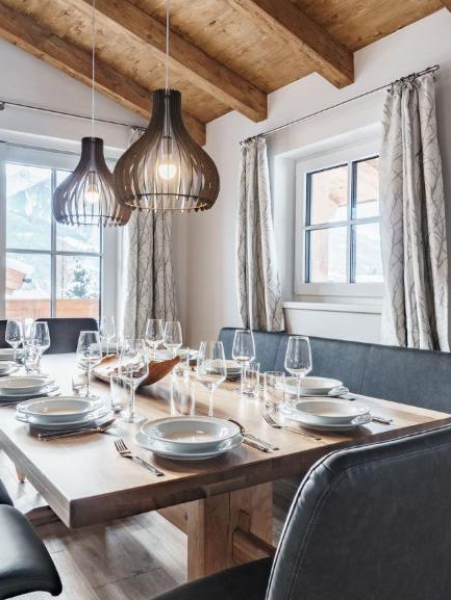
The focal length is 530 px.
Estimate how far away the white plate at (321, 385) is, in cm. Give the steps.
Edges: (301, 388), (346, 389)
Actual span ≈ 15.8 cm
Apparent span = √((346 − 301)² + (389 − 388)²) = 45 px
Depth = focal length × actual span ÷ apparent span = 530 × 15.8 ÷ 45 = 186.1 cm
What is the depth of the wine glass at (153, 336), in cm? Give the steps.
Edges: (153, 318), (151, 358)
Actual span ≈ 17.0 cm
Apparent span = √((153 − 151)² + (358 − 318)²) = 40 px
Depth = focal length × actual span ÷ apparent span = 530 × 17.0 ÷ 40 = 225.2 cm
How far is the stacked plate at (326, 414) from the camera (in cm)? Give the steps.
Edges: (282, 414), (372, 414)
Actual span ≈ 24.5 cm
Apparent span = 372 − 282 = 90 px
Depth = focal length × actual span ÷ apparent span = 530 × 24.5 ÷ 90 = 144.3 cm
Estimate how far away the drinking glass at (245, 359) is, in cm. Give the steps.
Edges: (243, 328), (243, 396)
Actual span ≈ 22.3 cm
Apparent span = 396 − 328 = 68 px
Depth = focal length × actual span ÷ apparent span = 530 × 22.3 ÷ 68 = 173.8 cm
